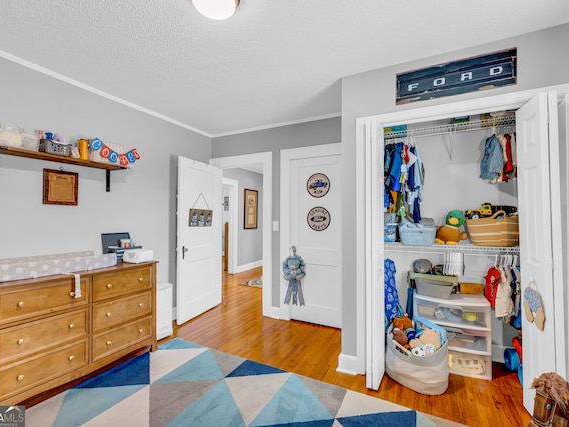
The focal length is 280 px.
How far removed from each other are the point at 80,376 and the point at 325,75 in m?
3.09

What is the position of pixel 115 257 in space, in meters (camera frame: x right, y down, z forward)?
(-1.50, 0.39, 2.47)

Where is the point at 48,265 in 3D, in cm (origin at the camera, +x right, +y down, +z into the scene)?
(-168, 37, 198)

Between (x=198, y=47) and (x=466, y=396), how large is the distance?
3.20m

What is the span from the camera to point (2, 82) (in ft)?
6.86

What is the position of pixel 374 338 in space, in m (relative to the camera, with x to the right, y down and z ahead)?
(0.69, 0.96, 2.16)

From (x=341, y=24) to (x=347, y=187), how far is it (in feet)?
3.81

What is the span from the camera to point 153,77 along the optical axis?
2452 millimetres

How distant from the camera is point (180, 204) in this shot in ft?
11.1

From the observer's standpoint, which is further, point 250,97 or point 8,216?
point 250,97

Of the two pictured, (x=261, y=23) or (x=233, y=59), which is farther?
(x=233, y=59)

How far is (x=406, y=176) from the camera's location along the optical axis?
2677mm

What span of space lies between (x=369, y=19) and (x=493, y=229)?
189cm

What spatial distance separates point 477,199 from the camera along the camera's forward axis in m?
2.66

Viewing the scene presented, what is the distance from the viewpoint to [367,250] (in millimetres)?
2178

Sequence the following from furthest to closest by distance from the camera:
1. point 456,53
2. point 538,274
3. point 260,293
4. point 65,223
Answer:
point 260,293 → point 65,223 → point 456,53 → point 538,274

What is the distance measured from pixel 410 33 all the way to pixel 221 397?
9.29 ft

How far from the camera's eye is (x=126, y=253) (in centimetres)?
262

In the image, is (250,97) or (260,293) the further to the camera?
(260,293)

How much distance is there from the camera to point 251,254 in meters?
6.70

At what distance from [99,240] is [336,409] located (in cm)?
254

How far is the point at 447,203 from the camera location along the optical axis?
277 centimetres

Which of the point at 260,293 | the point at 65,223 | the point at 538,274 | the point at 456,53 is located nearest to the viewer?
the point at 538,274
